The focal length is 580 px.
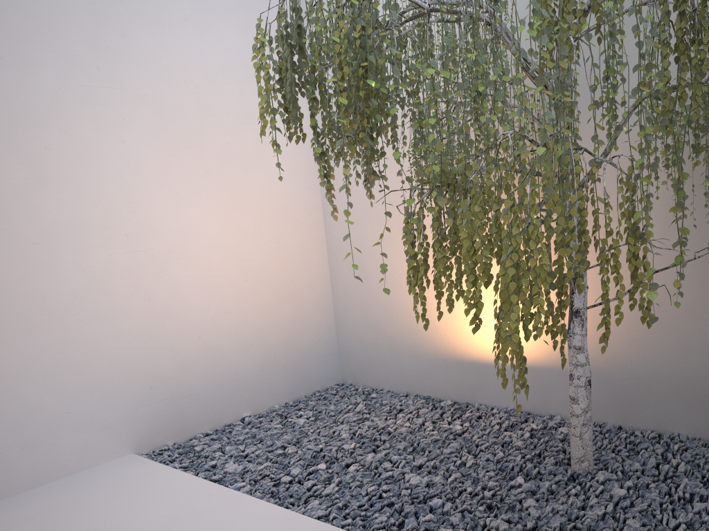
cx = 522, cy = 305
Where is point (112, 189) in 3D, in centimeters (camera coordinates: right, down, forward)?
(-221, -63, 315)

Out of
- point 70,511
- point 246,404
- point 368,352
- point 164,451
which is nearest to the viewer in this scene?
point 70,511

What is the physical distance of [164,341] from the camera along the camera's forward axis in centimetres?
341

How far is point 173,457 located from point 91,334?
2.61 feet

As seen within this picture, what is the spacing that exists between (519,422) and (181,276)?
7.24ft

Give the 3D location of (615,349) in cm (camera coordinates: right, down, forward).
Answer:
(53, 24, 317)

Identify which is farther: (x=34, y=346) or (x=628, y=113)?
(x=34, y=346)

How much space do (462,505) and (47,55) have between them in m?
3.02

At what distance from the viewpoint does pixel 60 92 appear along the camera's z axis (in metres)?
2.94

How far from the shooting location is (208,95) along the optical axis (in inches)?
140

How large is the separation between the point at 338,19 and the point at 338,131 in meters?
0.41

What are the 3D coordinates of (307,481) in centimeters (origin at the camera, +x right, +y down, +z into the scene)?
(-100, 85, 281)

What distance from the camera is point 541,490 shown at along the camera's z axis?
8.41 feet

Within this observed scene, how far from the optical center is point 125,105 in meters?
3.18

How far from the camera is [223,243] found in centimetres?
368

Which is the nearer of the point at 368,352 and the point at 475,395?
the point at 475,395

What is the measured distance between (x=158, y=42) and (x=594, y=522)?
3501 mm

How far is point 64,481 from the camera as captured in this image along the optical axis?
9.77 ft

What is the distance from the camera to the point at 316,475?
114 inches

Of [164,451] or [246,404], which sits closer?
[164,451]

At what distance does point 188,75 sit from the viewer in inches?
136

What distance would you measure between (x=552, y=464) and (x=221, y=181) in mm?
2705

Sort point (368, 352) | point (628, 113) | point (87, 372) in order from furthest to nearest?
1. point (368, 352)
2. point (87, 372)
3. point (628, 113)
